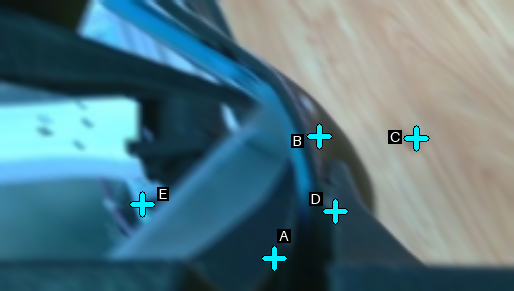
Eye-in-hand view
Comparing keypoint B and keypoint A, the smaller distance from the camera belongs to keypoint A.
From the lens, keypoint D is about 4.1 inches away.
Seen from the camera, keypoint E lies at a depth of 21.9 inches.
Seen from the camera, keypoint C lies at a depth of 19.7 inches.
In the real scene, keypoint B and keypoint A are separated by 2.0 inches, point to point.
